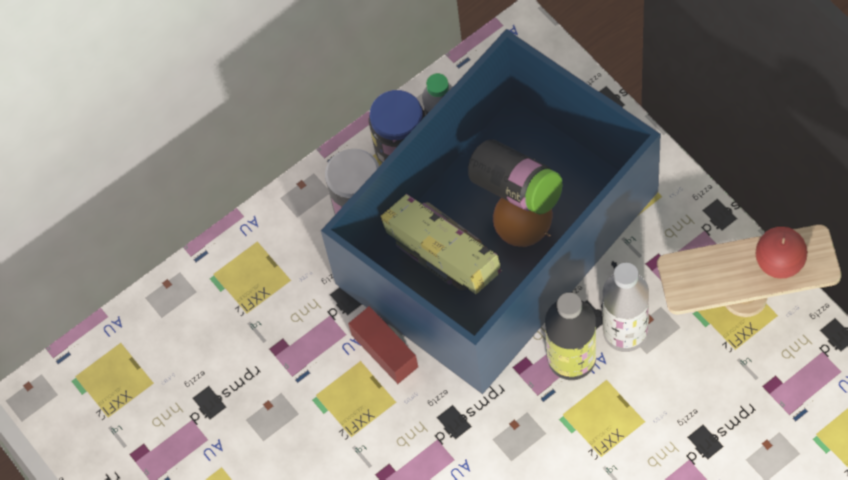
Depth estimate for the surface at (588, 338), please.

2.84 m

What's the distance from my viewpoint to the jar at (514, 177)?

2.91 m

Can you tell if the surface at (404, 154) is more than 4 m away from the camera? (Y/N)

N

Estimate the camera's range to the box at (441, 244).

2.89 m

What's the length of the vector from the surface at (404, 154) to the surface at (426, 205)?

0.10 m

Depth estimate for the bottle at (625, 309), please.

2.83 m

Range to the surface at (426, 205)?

3.00 m

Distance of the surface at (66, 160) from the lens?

3.12 m

